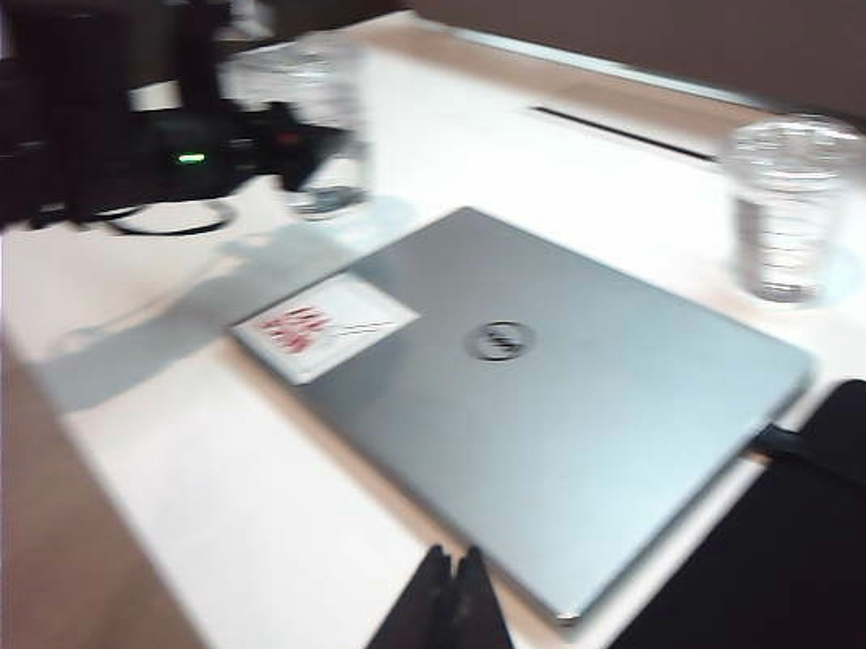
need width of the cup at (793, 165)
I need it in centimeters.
Around 7.1 cm, I'd say.
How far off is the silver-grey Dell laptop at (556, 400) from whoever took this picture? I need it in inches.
I'd estimate 16.9 in.
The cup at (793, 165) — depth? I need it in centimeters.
Depth: 46.5 cm.
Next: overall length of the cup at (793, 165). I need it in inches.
4.9 in.
